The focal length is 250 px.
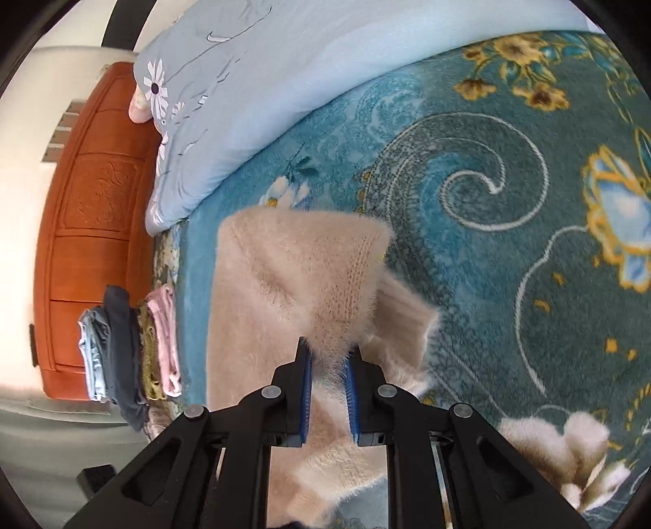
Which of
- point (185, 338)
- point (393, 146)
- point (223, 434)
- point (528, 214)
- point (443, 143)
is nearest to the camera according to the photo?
point (223, 434)

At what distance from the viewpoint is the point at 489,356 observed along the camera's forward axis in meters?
0.119

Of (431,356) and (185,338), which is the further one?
(185,338)

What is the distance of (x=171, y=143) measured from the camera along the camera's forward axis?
51.1cm

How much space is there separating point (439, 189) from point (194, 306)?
0.482m

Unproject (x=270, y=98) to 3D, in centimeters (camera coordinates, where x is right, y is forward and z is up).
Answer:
(-6.2, 22.9, 20.8)

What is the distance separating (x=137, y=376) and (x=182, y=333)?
19.5 cm

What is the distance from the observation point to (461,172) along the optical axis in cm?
13.5

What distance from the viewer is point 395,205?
0.558ft

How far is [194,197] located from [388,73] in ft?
1.347

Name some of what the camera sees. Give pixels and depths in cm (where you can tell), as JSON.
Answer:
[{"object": "orange wooden headboard", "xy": [90, 212]}, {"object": "pale blue floral quilt", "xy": [252, 90], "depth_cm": 27.4}]

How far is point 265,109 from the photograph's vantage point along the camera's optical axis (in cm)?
24.1

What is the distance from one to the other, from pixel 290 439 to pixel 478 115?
0.687 feet

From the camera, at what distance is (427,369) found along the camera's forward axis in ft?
0.478

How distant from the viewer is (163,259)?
2.323 ft

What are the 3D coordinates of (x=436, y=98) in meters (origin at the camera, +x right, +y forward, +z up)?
(0.087, 0.142, 0.140)

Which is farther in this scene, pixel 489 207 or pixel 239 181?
pixel 239 181

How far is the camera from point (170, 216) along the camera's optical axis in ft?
1.699
